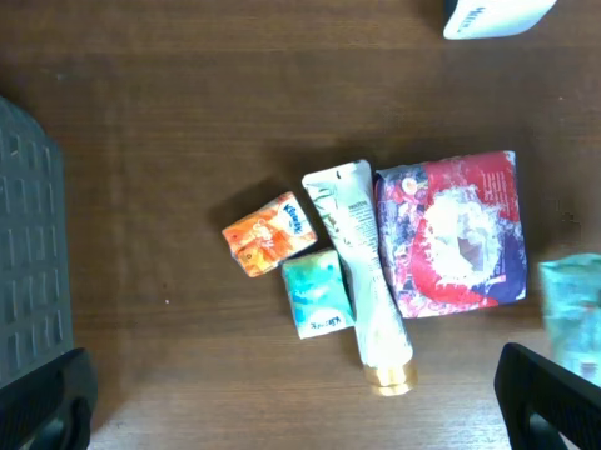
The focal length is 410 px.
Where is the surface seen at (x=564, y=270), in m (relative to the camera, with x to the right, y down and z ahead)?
(0.235, 0.041, 0.360)

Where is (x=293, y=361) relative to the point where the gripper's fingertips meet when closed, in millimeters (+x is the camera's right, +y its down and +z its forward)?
(-6, 102, 306)

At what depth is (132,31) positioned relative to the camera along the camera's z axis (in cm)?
38.9

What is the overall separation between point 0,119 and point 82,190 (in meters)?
0.11

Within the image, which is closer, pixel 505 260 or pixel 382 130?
pixel 505 260

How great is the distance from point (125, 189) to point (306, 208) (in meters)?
0.17

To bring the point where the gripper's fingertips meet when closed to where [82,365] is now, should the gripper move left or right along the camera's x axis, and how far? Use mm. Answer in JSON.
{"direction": "left", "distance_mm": 48}

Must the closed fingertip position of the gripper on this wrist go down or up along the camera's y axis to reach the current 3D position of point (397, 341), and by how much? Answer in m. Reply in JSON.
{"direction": "down", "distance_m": 0.069}

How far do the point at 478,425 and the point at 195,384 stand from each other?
288mm

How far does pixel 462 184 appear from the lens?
34.5cm

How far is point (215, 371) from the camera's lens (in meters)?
0.40

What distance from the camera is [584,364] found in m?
0.35

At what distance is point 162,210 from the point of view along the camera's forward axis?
39.3cm

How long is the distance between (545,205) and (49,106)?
497mm

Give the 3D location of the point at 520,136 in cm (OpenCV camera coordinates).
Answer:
(22.0, -8.8, 40.5)

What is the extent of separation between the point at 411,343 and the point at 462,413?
0.297 ft

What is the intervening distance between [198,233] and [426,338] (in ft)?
0.82

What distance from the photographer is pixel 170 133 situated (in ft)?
1.29

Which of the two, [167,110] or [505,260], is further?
[167,110]

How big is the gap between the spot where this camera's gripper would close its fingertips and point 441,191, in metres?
0.28

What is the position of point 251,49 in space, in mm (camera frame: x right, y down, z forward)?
(-48, -171, 394)

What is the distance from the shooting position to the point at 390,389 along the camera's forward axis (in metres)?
0.36

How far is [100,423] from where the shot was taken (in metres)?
0.40

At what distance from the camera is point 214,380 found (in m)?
0.40
